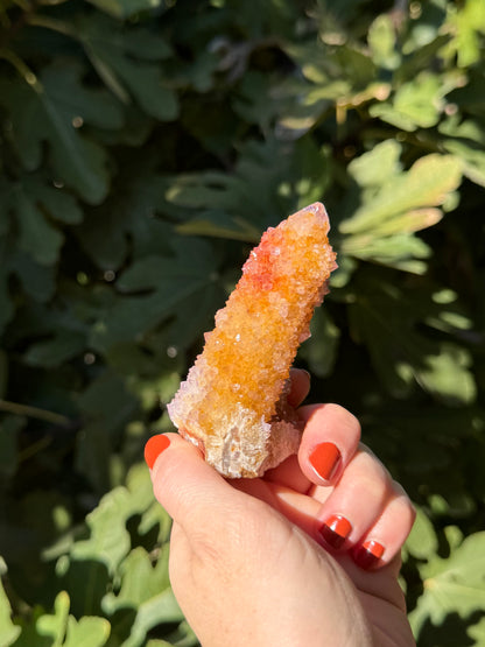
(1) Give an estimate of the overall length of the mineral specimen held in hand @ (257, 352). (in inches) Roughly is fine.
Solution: 3 inches
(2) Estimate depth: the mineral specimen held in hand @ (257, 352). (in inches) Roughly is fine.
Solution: 12 inches
